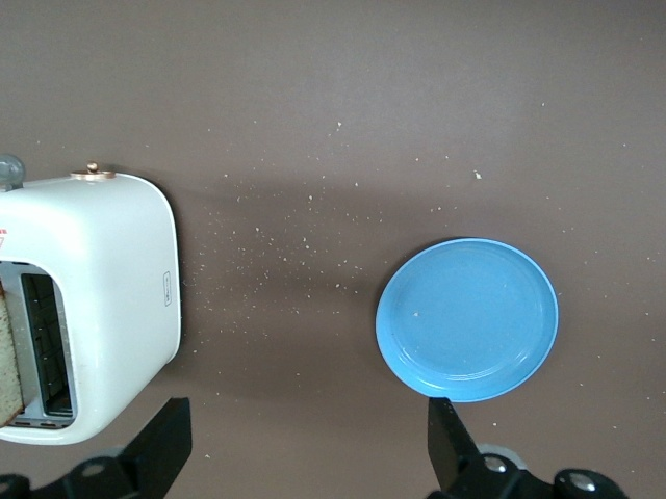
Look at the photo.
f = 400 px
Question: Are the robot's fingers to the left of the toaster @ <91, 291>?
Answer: No.

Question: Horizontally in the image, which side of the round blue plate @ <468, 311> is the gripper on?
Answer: left

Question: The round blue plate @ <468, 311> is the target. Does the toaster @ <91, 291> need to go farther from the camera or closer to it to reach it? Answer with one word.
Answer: farther

